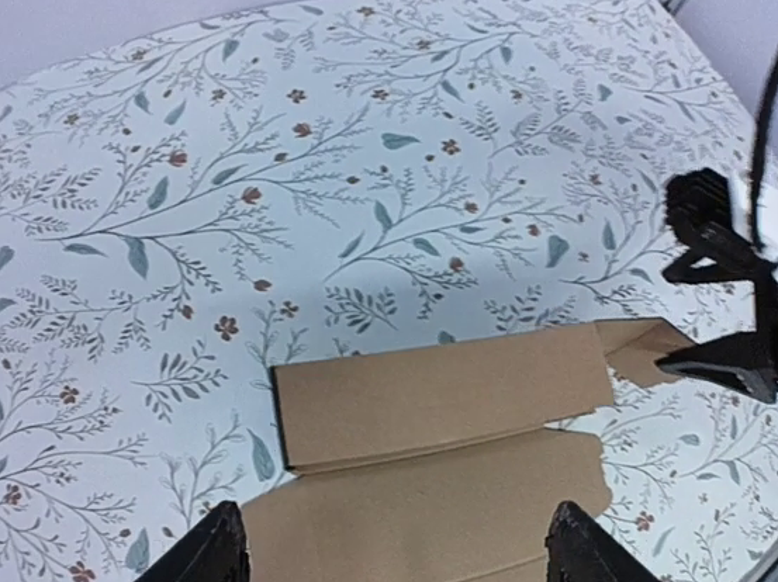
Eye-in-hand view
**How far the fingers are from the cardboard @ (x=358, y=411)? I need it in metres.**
About 0.128 metres from the cardboard @ (x=358, y=411).

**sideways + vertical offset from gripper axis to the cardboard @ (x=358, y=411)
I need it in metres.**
You'd move 0.018 metres to the left and 0.059 metres down.

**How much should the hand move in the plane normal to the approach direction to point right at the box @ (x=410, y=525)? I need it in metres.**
To line the gripper up with the box @ (x=410, y=525) in its own frame, it should move 0.009 metres to the right and 0.177 metres down.

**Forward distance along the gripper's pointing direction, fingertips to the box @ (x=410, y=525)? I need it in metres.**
The box @ (x=410, y=525): 0.133 metres.

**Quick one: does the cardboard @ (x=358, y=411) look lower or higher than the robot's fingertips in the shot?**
In the shot, the cardboard @ (x=358, y=411) appears higher than the robot's fingertips.

